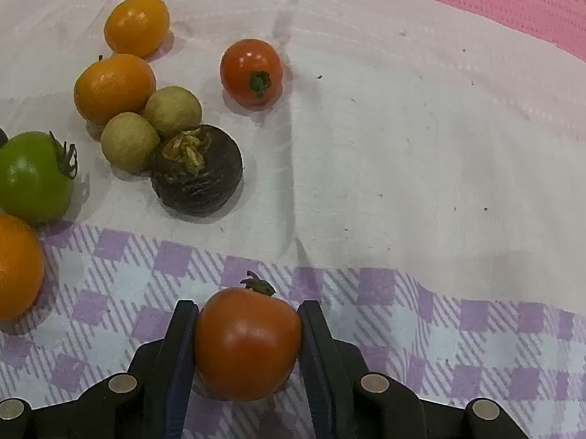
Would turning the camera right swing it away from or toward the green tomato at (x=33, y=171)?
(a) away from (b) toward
(a)
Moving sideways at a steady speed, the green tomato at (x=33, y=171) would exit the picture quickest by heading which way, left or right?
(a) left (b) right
(a)
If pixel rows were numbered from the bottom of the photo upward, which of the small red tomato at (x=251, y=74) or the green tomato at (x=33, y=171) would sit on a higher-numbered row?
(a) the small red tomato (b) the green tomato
(a)
